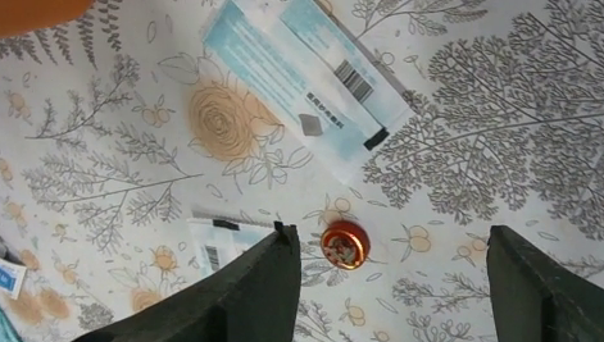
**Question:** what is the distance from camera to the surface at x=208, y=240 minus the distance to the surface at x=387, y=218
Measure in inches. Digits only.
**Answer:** 2.6

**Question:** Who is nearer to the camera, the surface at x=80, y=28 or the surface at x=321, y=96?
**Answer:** surface at x=321, y=96

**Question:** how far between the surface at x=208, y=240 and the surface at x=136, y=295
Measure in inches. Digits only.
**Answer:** 4.0

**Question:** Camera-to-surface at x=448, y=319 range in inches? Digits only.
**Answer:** 11.1

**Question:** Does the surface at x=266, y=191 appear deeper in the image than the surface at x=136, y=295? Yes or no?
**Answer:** No

